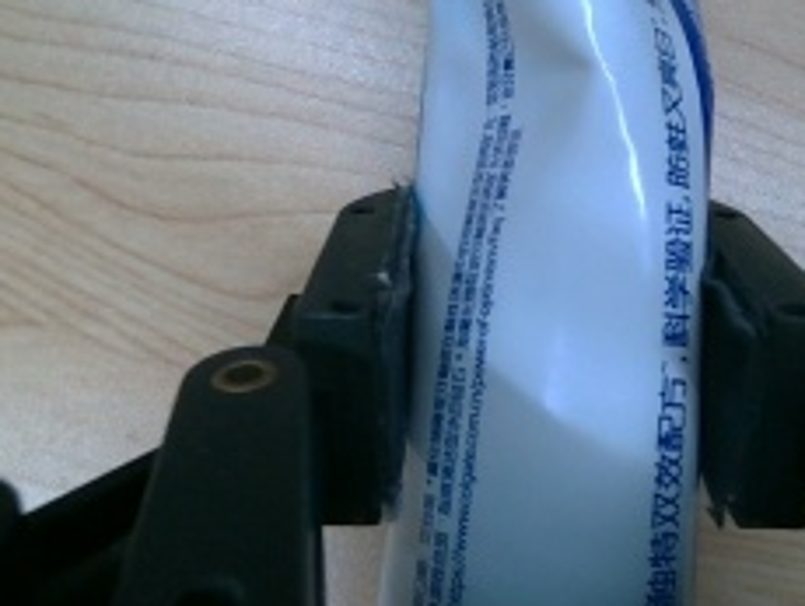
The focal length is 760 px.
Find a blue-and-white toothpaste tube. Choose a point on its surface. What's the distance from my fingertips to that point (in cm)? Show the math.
Where the fingertips would meet: pixel (534, 286), depth ≈ 11.2 cm
Blue-and-white toothpaste tube: pixel (540, 541), depth ≈ 7.0 cm
Forward = object depth - fingertip depth = 7.0 - 11.2 = -4.2 cm
Right of the fingertips ≈ -0.3 cm
Down from the fingertips ≈ 2.0 cm
Distance = √(forward² + right² + down²) = √((-4.2)² + (-0.3)² + 2.0²) = 4.7 cm
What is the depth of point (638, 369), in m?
0.073
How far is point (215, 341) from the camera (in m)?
0.117
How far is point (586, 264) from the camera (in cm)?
7.5
